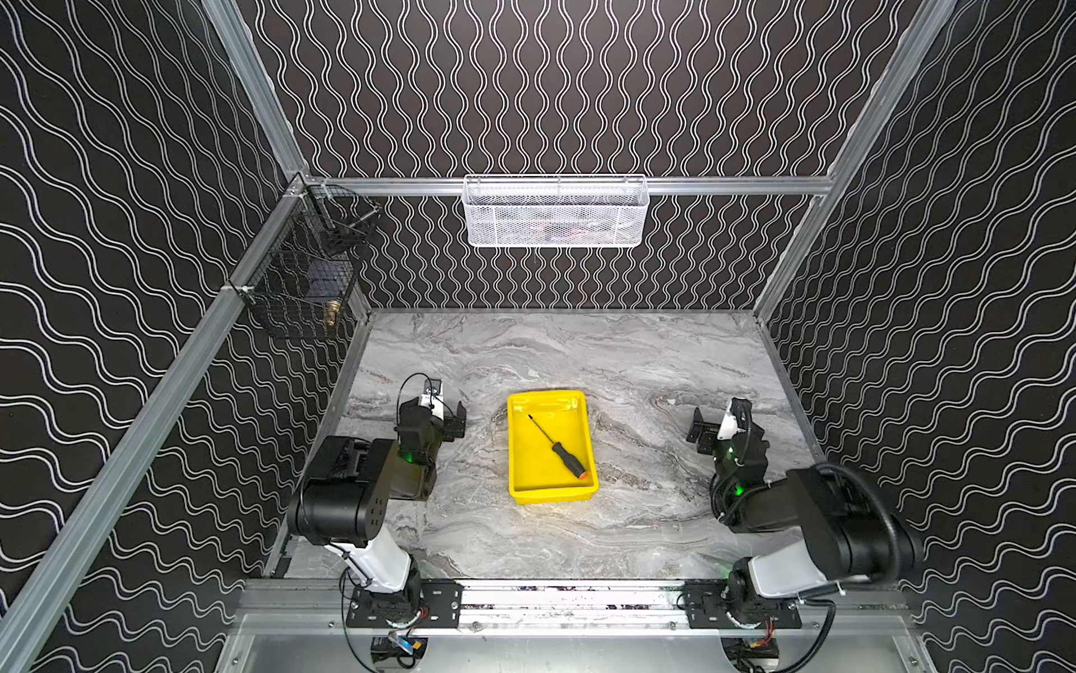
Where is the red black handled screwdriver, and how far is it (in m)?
(567, 460), 0.918 m
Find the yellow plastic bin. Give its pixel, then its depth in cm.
(550, 452), 94.4 cm
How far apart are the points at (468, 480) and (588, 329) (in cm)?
53.4
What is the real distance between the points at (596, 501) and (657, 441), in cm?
20.6
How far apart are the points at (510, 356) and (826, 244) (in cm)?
82.1
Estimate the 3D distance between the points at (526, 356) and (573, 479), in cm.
36.5
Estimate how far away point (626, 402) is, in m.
1.038
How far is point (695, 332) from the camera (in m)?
1.184
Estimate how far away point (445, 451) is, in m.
0.953
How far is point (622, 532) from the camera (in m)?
0.846
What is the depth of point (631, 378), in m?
1.085
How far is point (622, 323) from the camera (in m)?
1.212
